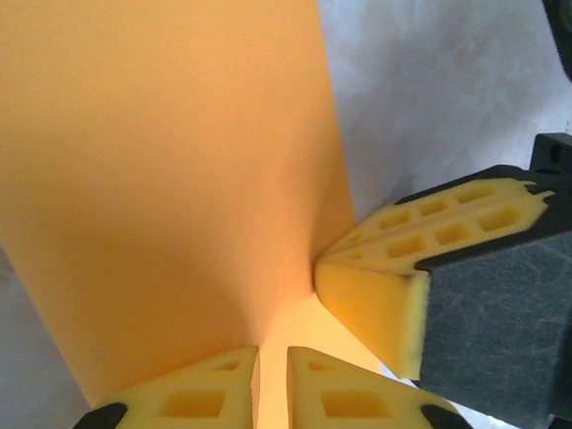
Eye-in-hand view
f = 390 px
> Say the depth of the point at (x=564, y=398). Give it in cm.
10.0 cm, roughly.
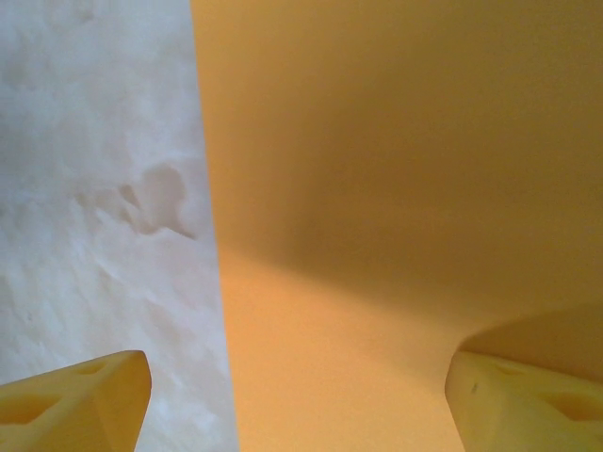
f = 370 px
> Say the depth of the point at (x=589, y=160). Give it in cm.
7.0 cm, roughly.
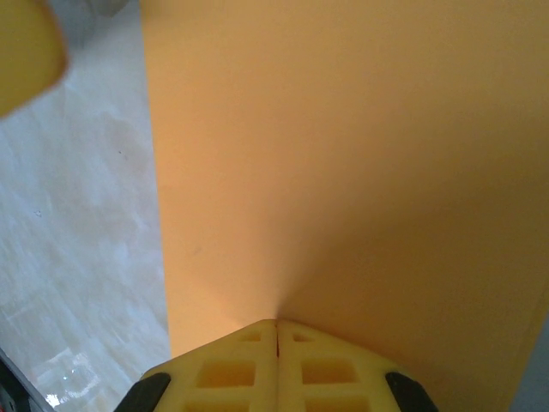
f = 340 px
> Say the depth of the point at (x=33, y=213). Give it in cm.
16.9 cm, roughly.
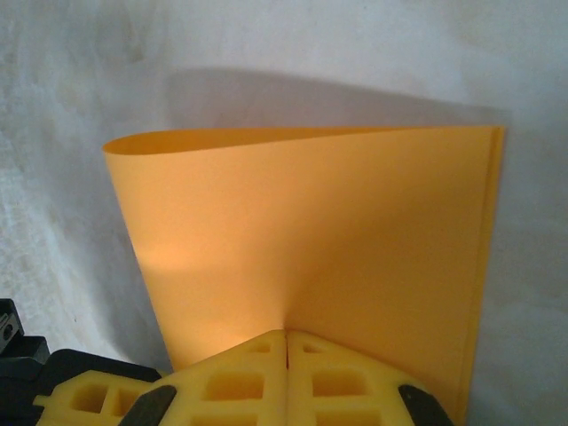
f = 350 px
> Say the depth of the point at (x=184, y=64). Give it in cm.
10.1 cm, roughly.
